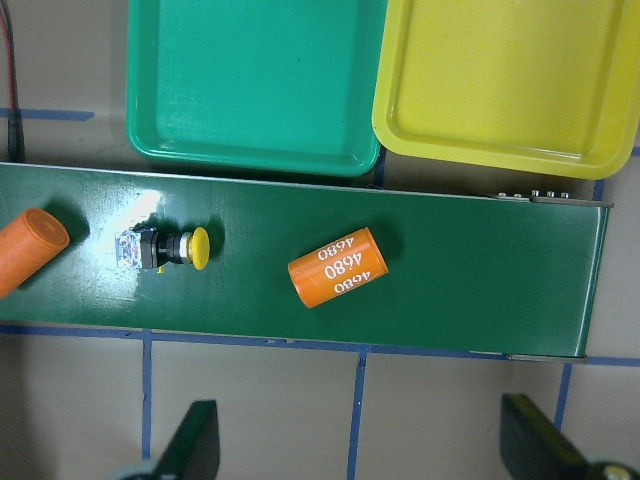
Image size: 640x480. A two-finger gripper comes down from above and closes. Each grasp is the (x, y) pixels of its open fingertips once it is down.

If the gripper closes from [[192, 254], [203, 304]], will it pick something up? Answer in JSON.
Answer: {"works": false, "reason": "finger_hits_object"}

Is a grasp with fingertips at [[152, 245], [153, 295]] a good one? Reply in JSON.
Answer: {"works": false, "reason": "finger_hits_object"}

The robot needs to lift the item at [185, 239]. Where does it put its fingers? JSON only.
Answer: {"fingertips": [[160, 216], [167, 276]]}

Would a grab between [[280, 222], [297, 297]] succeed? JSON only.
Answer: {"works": false, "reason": "finger_hits_object"}

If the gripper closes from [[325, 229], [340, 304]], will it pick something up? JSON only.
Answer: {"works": true}

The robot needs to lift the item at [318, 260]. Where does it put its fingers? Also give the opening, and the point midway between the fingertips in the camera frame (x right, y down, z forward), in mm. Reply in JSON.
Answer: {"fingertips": [[320, 233], [352, 297]], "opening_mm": 67, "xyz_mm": [14, 24, 428]}

